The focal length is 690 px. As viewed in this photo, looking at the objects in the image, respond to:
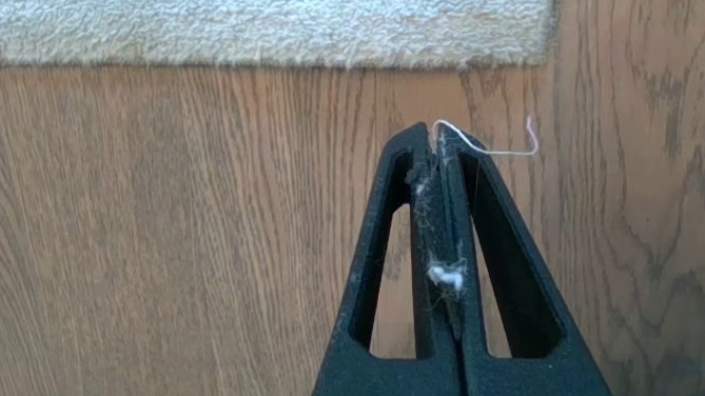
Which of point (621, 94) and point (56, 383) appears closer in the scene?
point (621, 94)

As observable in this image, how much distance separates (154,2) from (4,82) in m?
0.125

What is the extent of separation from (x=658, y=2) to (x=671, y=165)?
11.0cm

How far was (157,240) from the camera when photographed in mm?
501

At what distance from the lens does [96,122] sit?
46.4cm

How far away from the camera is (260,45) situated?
41.6 cm

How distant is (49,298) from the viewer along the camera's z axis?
531 millimetres

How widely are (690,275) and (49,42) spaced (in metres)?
0.463

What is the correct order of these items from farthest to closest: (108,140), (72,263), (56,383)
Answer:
(56,383), (72,263), (108,140)

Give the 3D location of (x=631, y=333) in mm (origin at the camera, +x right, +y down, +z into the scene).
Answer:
(210, 101, 508)

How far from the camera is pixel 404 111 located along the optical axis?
446 millimetres

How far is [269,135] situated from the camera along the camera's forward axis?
1.506ft

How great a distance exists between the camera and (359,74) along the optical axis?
1.435 feet

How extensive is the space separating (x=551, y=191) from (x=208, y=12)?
0.252m

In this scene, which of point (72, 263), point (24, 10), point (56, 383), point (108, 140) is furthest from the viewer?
point (56, 383)

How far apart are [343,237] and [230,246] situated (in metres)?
0.082

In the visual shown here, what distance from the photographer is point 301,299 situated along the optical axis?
514 mm

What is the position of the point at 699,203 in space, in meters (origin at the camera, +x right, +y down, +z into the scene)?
(0.237, 0.004, 0.459)

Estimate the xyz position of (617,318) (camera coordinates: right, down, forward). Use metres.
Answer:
(0.197, 0.089, 0.504)

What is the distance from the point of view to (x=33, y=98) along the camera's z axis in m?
0.460

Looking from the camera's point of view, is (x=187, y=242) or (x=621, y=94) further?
(x=187, y=242)

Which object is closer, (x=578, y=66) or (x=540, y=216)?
(x=578, y=66)

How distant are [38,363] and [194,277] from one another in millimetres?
162
